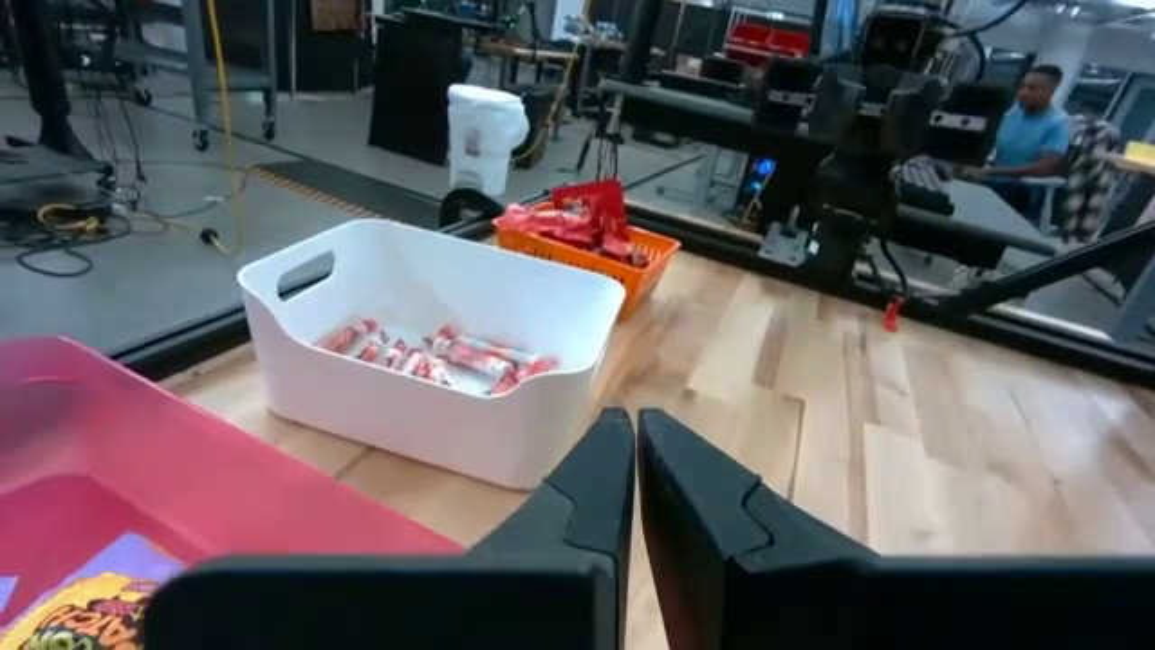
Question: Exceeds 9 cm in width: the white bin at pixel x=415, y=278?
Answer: Yes

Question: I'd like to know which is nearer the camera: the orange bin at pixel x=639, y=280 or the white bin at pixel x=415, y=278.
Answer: white bin

